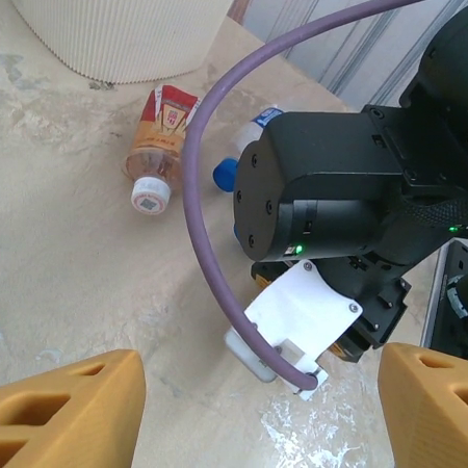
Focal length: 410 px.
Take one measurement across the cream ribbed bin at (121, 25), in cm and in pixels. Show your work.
Physical size ≈ 20.6 cm
Opposite edges: (29, 26), (219, 26)
Size in the image = 219 − 29 = 190 px
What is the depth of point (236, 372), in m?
0.312
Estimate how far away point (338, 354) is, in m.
0.311
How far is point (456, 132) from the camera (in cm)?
17.1
